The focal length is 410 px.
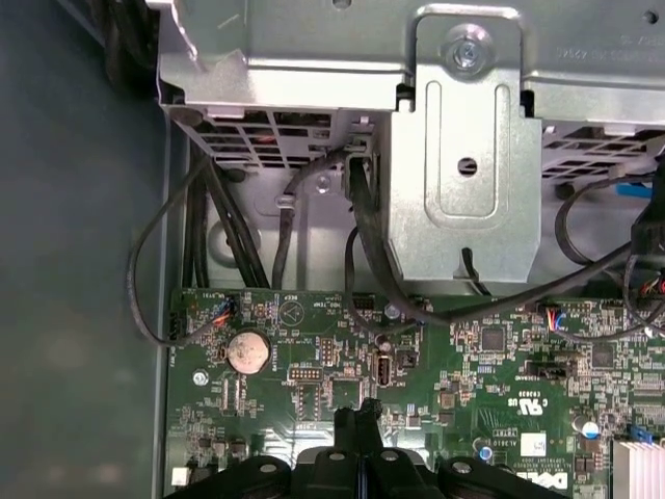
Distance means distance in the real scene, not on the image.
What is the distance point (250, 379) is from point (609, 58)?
7.71 inches

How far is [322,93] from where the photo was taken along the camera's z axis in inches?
5.15

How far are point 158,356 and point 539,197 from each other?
17.8 cm

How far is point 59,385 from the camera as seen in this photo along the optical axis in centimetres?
12.2

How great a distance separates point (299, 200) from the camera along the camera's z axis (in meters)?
0.223

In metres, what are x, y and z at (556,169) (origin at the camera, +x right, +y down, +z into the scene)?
(0.110, -0.042, 0.199)

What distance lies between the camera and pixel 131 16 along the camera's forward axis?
0.385 feet

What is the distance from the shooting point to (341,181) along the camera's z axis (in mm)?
222

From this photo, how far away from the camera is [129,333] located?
168 millimetres

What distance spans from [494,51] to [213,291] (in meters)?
0.159

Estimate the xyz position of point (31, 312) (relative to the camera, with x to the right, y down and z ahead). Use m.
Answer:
(-0.080, 0.015, 0.109)

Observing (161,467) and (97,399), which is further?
(161,467)

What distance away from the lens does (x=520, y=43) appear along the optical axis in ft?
0.429

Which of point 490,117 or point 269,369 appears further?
point 269,369

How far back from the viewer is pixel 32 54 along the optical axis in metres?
0.107

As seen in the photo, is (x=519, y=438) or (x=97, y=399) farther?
(x=519, y=438)

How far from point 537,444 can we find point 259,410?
144mm

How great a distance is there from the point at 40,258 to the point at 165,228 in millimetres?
91

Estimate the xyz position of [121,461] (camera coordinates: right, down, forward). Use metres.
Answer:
(-0.084, 0.083, 0.164)

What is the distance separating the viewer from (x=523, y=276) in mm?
129

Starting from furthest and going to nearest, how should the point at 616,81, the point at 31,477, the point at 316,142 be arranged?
1. the point at 316,142
2. the point at 616,81
3. the point at 31,477

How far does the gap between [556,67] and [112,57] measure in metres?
0.143

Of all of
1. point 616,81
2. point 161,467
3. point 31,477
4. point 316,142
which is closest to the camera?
point 31,477
